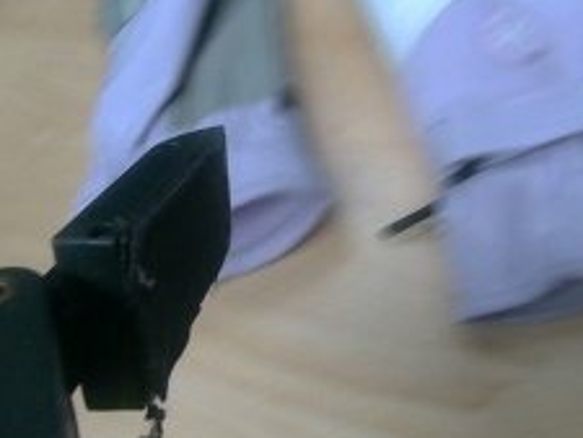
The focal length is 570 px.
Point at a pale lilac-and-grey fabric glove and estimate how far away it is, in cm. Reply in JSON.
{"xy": [190, 3], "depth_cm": 29.3}
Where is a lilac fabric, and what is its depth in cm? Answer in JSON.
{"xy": [281, 200], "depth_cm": 23.5}
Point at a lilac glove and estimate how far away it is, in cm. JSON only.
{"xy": [516, 58], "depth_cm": 23.7}
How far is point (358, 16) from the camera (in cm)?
32.3
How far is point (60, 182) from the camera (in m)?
0.297
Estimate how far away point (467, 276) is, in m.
0.201
